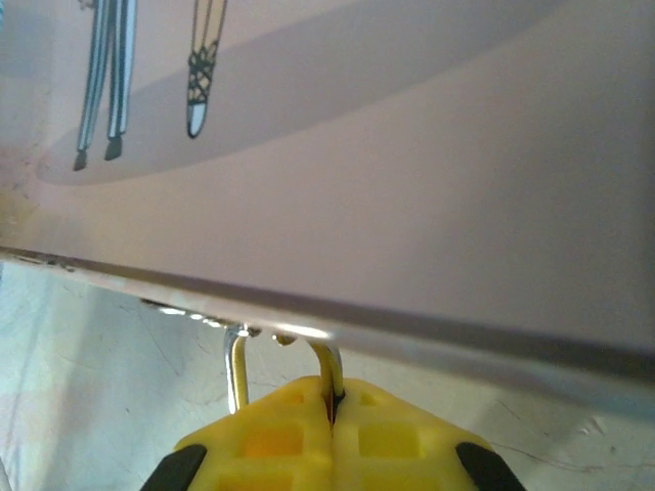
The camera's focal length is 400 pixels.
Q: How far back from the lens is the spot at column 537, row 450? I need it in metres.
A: Depth: 0.094 metres.
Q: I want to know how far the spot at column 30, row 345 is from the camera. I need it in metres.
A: Depth: 0.382 metres.
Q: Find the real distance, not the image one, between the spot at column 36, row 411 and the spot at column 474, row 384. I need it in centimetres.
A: It's about 40.0 centimetres.
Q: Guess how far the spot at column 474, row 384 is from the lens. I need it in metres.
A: The spot at column 474, row 384 sits about 0.104 metres away.
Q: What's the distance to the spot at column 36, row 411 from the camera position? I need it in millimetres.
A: 353 millimetres.
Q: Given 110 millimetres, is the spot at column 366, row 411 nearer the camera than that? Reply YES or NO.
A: YES
